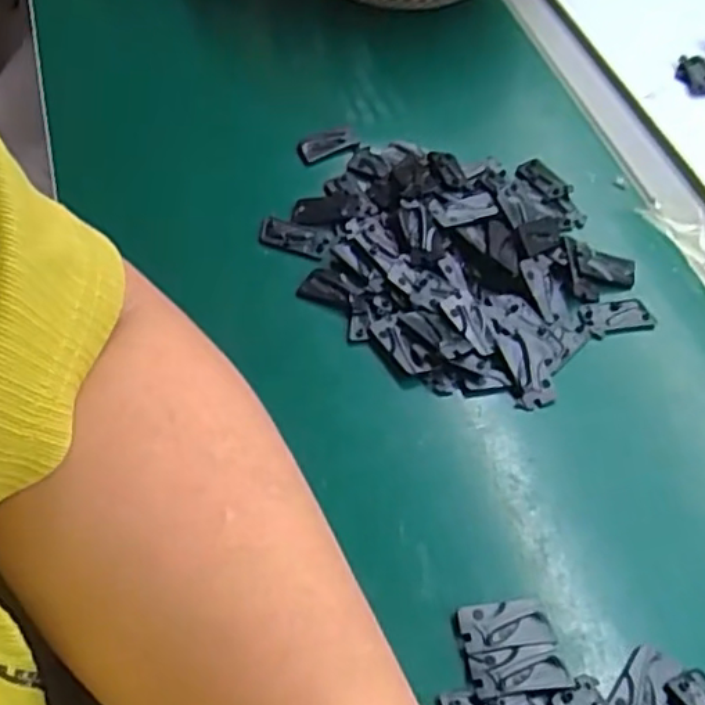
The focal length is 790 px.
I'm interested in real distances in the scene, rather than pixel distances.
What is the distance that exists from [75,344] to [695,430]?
0.258 meters

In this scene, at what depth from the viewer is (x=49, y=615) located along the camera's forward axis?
235 mm

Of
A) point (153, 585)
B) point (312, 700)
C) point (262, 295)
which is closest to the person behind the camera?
point (312, 700)

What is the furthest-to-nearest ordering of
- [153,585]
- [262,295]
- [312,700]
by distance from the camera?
[262,295]
[153,585]
[312,700]

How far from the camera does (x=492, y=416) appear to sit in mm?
338

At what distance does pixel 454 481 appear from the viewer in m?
0.319

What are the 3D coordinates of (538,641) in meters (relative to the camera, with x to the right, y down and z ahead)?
(0.067, 0.104, 0.282)

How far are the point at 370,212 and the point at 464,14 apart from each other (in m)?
0.205

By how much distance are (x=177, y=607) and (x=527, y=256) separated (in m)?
0.229

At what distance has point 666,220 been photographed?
1.346 feet

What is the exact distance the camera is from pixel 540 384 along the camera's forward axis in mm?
343

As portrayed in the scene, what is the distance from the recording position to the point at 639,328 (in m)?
0.369

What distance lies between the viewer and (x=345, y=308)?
1.190ft

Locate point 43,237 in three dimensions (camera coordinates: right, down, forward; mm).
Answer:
(-84, -31, 217)

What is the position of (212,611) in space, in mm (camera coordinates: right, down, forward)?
(-38, 70, 213)

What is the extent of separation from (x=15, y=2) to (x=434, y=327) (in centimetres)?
91.6

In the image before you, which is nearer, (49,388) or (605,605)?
(49,388)

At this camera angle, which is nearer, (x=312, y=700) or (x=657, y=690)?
(x=312, y=700)

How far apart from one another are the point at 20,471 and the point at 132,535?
0.036m

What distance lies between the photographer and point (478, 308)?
0.356m

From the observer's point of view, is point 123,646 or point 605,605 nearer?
point 123,646

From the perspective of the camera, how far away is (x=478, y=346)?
13.64 inches

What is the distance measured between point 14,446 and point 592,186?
1.060 feet
